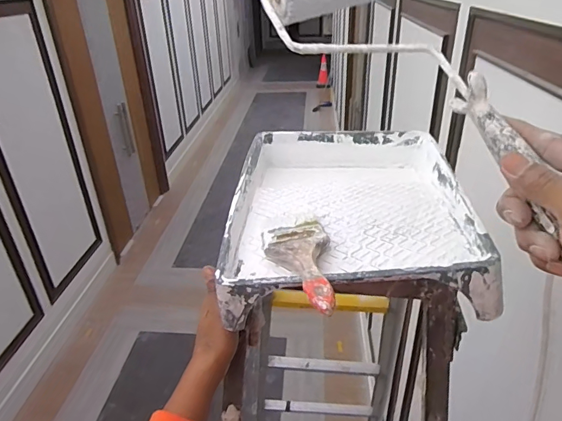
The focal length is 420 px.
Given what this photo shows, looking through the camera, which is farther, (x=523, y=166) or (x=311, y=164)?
(x=311, y=164)

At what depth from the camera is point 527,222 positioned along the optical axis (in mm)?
297

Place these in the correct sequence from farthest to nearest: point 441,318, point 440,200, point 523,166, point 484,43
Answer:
point 484,43
point 440,200
point 441,318
point 523,166

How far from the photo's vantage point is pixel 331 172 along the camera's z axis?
733mm

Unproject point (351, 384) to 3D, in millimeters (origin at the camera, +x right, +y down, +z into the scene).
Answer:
(437, 1082, 2599)

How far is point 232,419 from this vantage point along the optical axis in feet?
1.899

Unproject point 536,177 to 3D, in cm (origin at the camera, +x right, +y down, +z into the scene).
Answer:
(16.6, -2.1, 27.4)

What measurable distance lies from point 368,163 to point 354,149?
0.036 meters

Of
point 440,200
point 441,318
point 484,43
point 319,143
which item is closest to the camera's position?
point 441,318

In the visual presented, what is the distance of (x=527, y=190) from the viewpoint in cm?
27.8

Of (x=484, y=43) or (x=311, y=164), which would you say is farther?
(x=484, y=43)

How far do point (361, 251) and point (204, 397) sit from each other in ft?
0.836

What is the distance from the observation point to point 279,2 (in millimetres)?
371

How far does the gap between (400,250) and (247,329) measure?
22.3 centimetres

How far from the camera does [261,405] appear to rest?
1.339 metres

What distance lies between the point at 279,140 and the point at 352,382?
2262 millimetres

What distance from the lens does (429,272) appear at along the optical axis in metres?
0.407

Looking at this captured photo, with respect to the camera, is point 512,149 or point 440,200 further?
point 440,200

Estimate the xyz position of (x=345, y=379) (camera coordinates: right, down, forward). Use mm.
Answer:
(401, 1051, 2606)

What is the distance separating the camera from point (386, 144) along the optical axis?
0.708 m

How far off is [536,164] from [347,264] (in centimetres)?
21.7

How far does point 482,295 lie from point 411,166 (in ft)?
1.125

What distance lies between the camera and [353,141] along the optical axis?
70.9 cm
